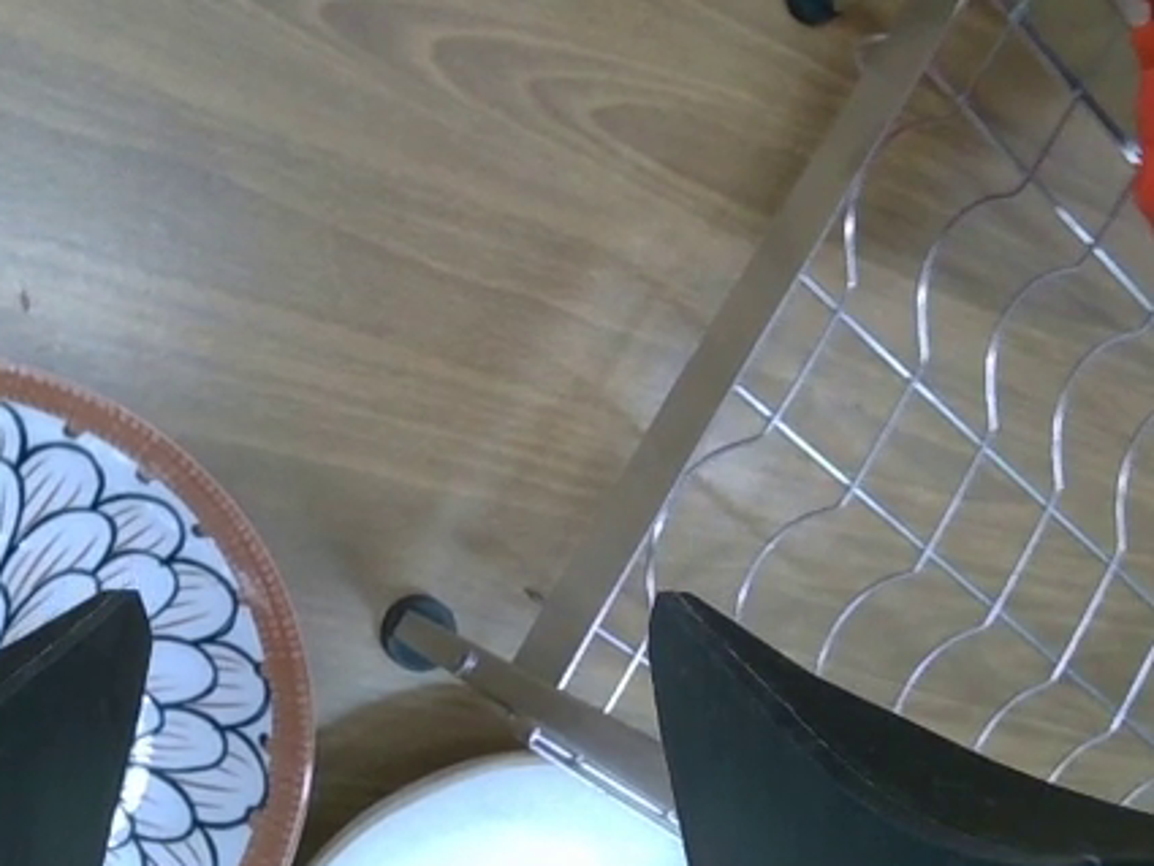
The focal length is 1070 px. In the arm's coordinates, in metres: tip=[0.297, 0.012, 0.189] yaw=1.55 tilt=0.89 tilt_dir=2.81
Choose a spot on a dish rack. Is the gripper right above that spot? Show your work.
Dish rack: pixel (970, 446)
Going straight down, the gripper lands at: (230, 530)
Error right in the picture: about 0.294 m
Error up in the picture: about 0.018 m
Picture right, in the arm's axes = (cos(yaw), sin(yaw)) = (cos(1.55), sin(1.55)) = (0.021, 1.000)
Picture up, in the arm's axes = (-sin(yaw), cos(yaw)) = (-1.000, 0.021)
Move = error right * picture right + error up * picture up = 0.294 * (0.021, 1.000) + 0.018 * (-1.000, 0.021) = (-0.012, 0.294) m
Goal = tip + move = (0.297, 0.012) + (-0.012, 0.294) = (0.285, 0.306) m
Distance to move = sqrt((-0.012)^2 + 0.294^2) = 0.294 m
Lined up (within 0.02 m)? 0.294 >= 0.02, so no
